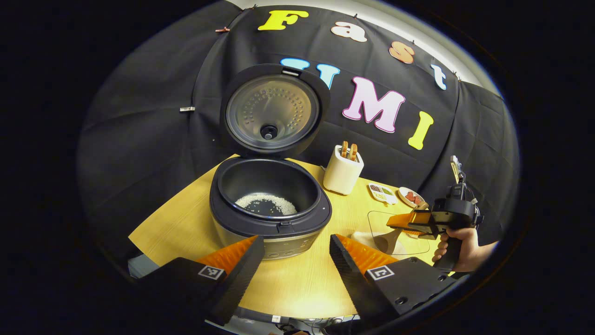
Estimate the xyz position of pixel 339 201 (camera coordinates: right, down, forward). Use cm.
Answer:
(16.2, 14.0, 55.0)

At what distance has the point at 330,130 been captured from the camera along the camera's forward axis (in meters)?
0.760

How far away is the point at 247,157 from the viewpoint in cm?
35.9

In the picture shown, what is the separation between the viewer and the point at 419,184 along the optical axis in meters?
0.870

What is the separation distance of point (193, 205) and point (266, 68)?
0.425 metres

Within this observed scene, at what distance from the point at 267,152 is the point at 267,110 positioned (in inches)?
4.80

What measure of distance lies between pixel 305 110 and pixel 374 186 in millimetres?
623

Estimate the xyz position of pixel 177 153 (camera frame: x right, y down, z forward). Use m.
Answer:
(-0.710, -0.110, 0.665)

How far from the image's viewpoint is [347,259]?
8.9 centimetres

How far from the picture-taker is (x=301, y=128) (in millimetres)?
356

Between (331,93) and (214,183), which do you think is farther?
(331,93)

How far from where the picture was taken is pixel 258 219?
0.684ft

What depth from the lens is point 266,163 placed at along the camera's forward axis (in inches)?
14.72

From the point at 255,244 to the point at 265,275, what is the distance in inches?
8.06

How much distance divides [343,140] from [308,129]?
48.5cm

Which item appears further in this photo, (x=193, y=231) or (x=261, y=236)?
(x=193, y=231)

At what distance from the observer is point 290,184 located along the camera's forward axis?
390 millimetres

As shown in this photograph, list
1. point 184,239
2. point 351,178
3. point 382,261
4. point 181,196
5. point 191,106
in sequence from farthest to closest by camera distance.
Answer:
point 191,106 > point 351,178 > point 181,196 > point 184,239 > point 382,261

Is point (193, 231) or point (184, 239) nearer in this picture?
point (184, 239)

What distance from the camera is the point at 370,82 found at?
62.1cm

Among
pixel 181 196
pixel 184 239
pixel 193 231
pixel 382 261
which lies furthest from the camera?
pixel 181 196

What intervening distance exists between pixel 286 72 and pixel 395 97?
2.574 feet

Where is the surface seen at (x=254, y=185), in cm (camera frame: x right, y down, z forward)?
(-11.6, 4.6, 38.3)
